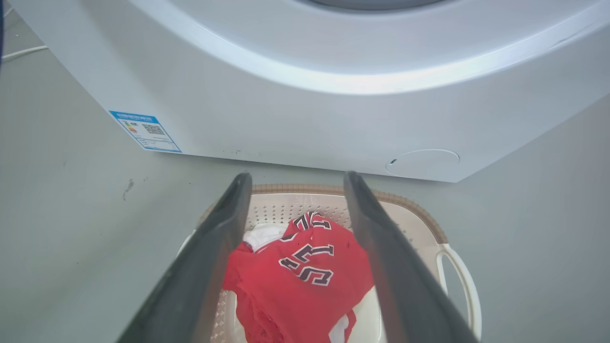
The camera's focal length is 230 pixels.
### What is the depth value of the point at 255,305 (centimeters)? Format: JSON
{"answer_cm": 27.3}

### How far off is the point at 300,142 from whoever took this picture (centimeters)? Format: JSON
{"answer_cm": 37.2}

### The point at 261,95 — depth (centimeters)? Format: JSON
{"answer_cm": 28.4}

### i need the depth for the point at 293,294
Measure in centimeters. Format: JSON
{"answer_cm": 27.2}

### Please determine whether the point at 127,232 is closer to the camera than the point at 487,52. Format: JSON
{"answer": false}

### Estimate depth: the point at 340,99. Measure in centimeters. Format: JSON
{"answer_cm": 27.8}

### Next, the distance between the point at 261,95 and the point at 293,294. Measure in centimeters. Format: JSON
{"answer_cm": 23.8}

